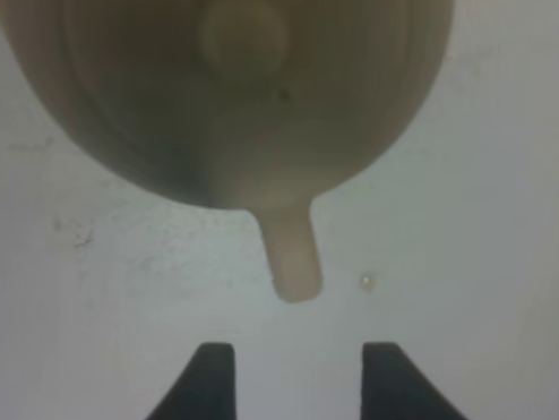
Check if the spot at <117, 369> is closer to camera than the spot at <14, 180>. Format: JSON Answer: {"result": false}
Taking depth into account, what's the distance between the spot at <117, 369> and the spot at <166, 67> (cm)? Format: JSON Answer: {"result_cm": 10.9}
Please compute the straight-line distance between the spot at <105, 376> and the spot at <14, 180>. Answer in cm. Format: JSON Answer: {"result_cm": 7.5}
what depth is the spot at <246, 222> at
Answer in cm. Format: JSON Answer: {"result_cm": 20.9}
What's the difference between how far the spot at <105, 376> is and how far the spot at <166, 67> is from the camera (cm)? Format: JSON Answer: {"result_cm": 5.9}
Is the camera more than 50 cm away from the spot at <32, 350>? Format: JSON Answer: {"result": false}
